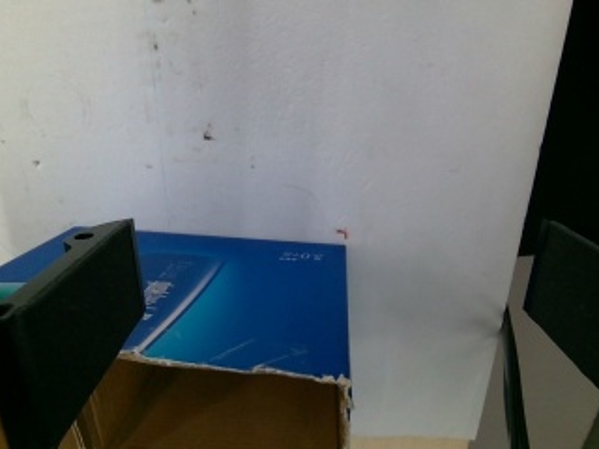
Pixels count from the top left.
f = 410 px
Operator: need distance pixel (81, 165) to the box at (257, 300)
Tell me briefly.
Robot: A string stretched from pixel (81, 165) to the box at (257, 300) would measure 20.3 cm.
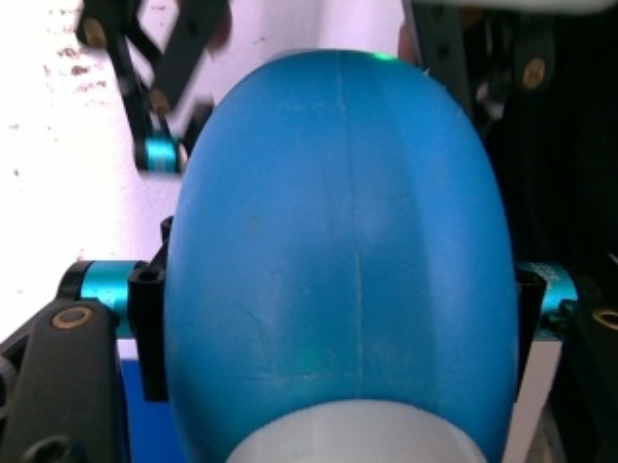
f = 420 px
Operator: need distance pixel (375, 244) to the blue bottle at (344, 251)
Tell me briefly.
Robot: A string stretched from pixel (375, 244) to the blue bottle at (344, 251) would measure 0.5 cm.
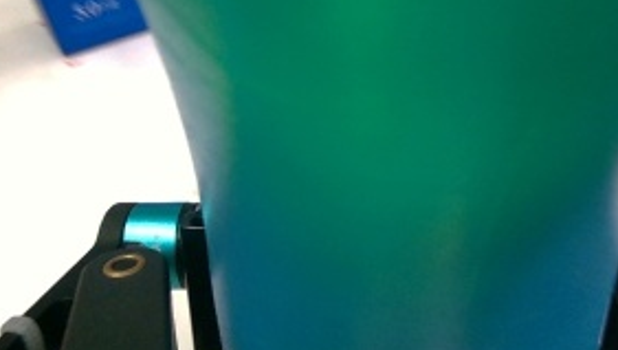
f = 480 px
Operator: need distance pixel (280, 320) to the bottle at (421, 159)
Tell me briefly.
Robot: A string stretched from pixel (280, 320) to the bottle at (421, 159) would measure 3.1 cm.
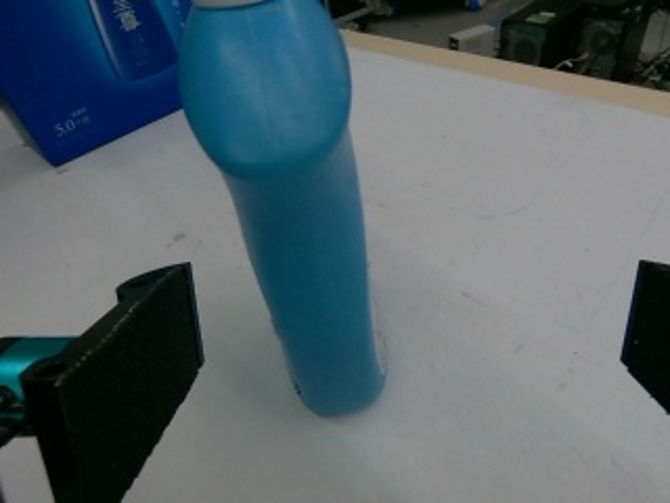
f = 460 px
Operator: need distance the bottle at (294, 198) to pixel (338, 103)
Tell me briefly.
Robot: A string stretched from the bottle at (294, 198) to pixel (338, 103) would measure 2.9 cm.
